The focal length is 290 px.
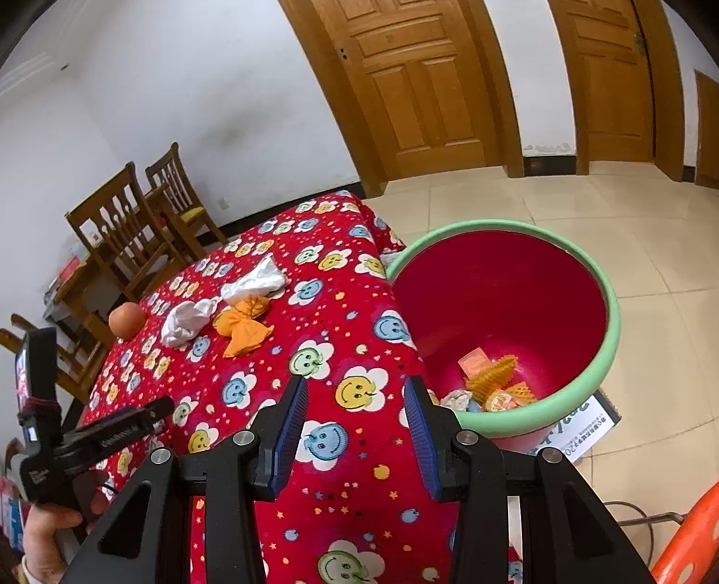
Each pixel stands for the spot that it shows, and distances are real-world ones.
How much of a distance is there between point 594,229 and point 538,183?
494 mm

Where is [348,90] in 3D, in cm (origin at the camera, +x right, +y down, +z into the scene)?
(-6.7, -120.4, 141.4)

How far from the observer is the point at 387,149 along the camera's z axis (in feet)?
5.580

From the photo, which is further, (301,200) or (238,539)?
(301,200)

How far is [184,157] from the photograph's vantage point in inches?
67.83

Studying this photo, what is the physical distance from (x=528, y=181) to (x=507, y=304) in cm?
137.5

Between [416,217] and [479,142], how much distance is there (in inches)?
28.34

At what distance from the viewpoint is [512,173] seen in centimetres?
139.8

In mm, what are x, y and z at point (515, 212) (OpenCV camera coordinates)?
(723, -379, 1176)

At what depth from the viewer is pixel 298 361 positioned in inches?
8.79

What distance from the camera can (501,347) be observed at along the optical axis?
1.326 feet

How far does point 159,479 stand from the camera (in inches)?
1.96

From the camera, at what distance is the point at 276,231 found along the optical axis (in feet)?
1.444

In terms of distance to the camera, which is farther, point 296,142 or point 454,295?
point 296,142

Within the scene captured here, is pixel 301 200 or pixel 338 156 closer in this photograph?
pixel 338 156

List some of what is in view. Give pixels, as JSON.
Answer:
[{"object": "bin", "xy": [613, 315]}]

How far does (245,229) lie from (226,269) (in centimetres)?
193.3

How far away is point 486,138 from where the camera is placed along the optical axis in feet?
4.824
